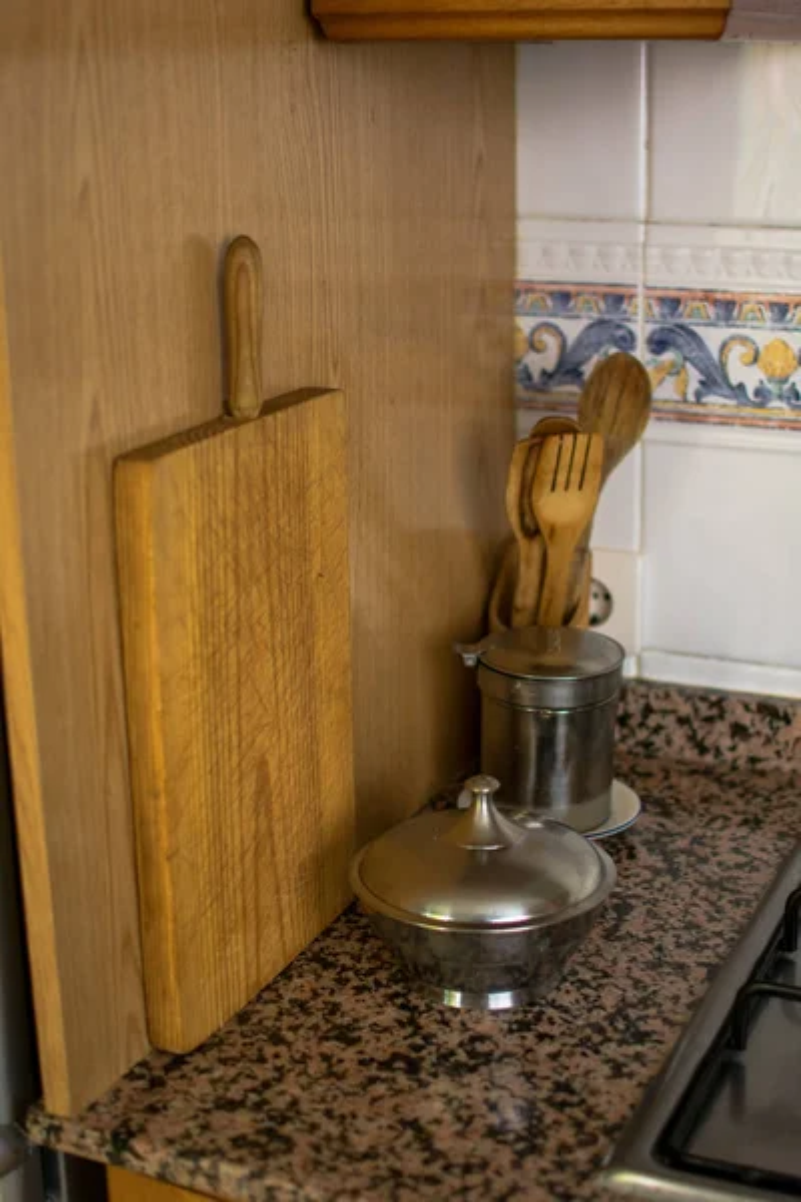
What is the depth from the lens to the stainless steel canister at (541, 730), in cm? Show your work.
Edge pixels: (582, 629), (583, 833)
True size across the line of sight ≈ 15.0 cm
Apparent size = sqrt((583 - 582)^2 + (833 - 629)^2) = 204 px
Focal length ≈ 1690 px
Distance = focal length * true size / apparent size = 1690 * 15.0 / 204 = 124.3 cm
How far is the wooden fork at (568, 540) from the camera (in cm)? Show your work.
Edge pixels: (571, 433), (551, 628)
True size across the line of sight ≈ 14.7 cm
Apparent size = sqrt((571 - 551)^2 + (628 - 433)^2) = 196 px
Distance = focal length * true size / apparent size = 1690 * 14.7 / 196 = 126.8 cm
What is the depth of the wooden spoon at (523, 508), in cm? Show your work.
Edge pixels: (552, 415), (508, 626)
True size across the line of sight ≈ 16.7 cm
Apparent size = sqrt((552 - 508)^2 + (626 - 415)^2) = 216 px
Distance = focal length * true size / apparent size = 1690 * 16.7 / 216 = 130.7 cm
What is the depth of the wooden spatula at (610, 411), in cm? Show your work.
Edge pixels: (628, 354), (602, 486)
True size across the line of sight ≈ 10.6 cm
Apparent size = sqrt((628 - 602)^2 + (486 - 354)^2) = 135 px
Distance = focal length * true size / apparent size = 1690 * 10.6 / 135 = 132.7 cm
